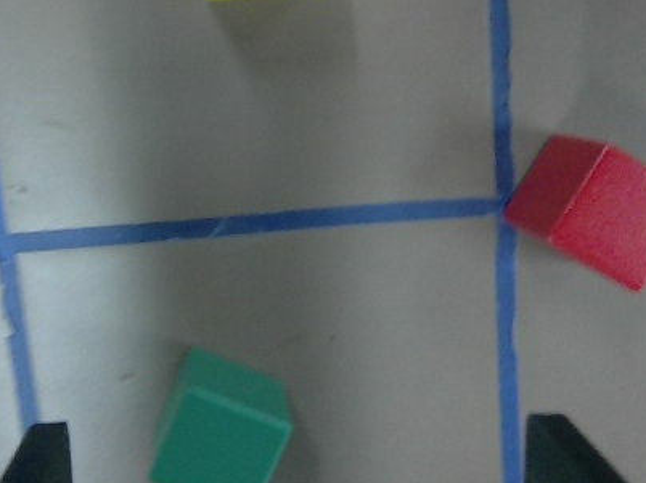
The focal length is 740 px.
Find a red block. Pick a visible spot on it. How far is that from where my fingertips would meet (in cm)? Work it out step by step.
Where the fingertips would meet: at (291, 434), depth ≈ 16.0 cm
Red block: at (592, 201), depth ≈ 32.0 cm
Ahead = object depth - fingertip depth = 32.0 - 16.0 = 16.0 cm
Right of the fingertips ≈ 14.1 cm
Down from the fingertips ≈ -4.2 cm
Straight-line distance = √(ahead² + right² + down²) = √(16.0² + 14.1² + (-4.2)²) = 21.7 cm
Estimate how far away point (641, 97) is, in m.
0.362
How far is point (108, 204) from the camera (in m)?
0.366
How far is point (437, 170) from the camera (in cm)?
36.5
